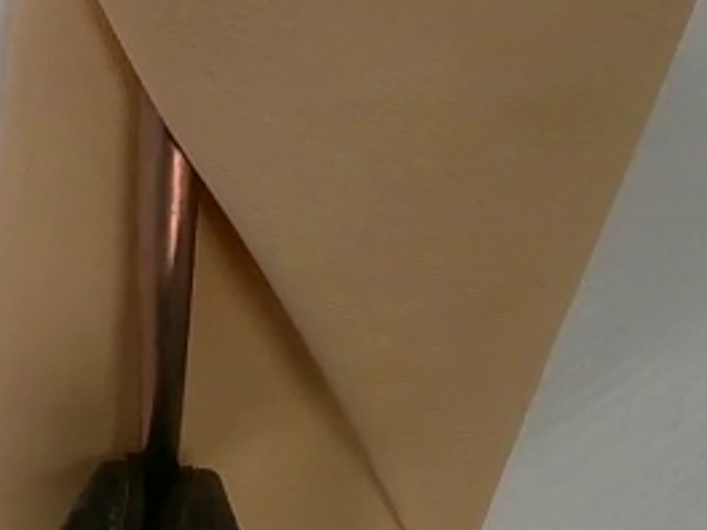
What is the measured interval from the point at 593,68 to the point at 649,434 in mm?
68

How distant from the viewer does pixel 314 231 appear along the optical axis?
158 mm

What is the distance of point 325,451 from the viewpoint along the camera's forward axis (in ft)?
0.573

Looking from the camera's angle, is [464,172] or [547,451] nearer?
[464,172]

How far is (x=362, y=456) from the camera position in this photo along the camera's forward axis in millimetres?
177

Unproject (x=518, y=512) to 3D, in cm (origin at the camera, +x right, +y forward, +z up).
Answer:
(2.9, 19.1, -4.5)

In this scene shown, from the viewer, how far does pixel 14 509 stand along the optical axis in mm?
159

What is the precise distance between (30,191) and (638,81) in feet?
0.299

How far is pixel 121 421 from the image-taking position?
158 millimetres

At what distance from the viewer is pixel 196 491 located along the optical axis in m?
0.123

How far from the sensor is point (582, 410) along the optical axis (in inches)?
7.32

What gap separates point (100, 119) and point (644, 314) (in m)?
0.095

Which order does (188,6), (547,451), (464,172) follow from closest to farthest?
(188,6) < (464,172) < (547,451)

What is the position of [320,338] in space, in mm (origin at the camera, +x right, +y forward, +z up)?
(-6, 165, -12)

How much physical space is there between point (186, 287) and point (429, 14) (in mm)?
51

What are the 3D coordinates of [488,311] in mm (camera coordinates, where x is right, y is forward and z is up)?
(21, 173, -8)

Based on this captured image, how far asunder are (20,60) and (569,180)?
84mm

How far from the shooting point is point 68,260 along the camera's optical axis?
0.148 metres

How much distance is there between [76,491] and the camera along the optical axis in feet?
0.526

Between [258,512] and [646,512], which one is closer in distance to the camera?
[258,512]

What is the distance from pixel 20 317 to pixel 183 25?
0.048 meters

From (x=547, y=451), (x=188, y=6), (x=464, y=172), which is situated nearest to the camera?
(x=188, y=6)
